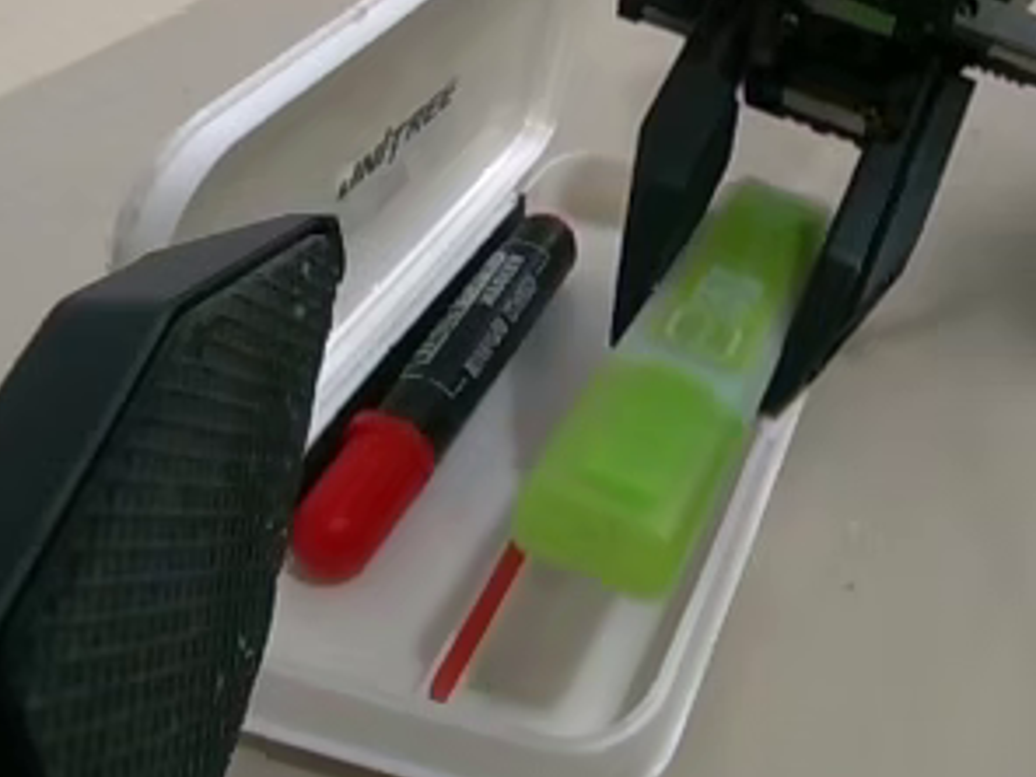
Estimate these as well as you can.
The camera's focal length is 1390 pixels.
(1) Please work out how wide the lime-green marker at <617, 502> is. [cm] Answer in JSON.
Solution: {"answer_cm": 2.7}
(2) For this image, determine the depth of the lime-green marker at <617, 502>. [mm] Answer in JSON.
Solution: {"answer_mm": 214}
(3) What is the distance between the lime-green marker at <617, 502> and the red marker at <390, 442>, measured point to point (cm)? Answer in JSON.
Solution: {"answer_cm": 7.1}
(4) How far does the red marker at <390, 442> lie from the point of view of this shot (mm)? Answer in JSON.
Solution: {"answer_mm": 267}
